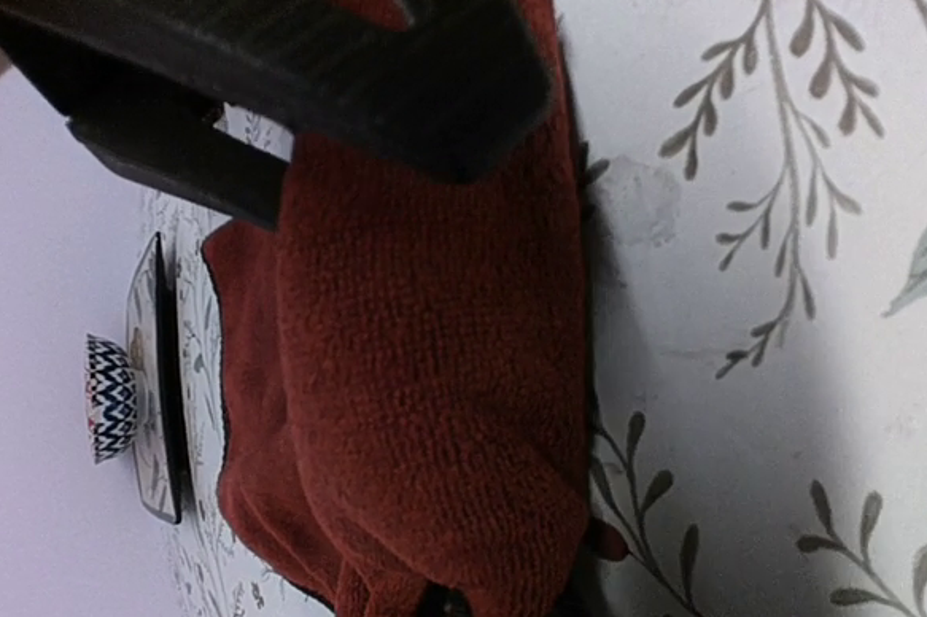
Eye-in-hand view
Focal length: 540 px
### What is the separation between the fingertips and the towel at x=404, y=336? Roughly is fine.
approximately 2 inches

